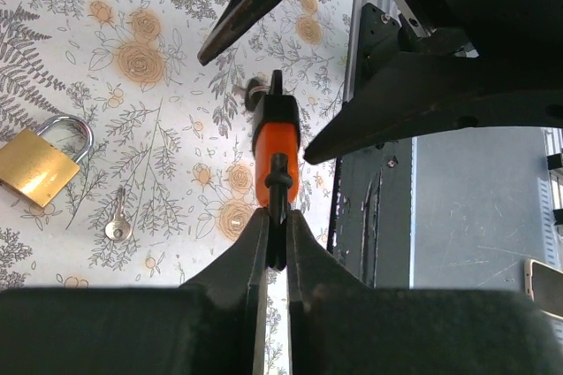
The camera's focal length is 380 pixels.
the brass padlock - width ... 5 cm
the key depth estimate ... 31 cm
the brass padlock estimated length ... 7 cm
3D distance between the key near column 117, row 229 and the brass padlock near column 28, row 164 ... 8 cm
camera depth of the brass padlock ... 27 cm
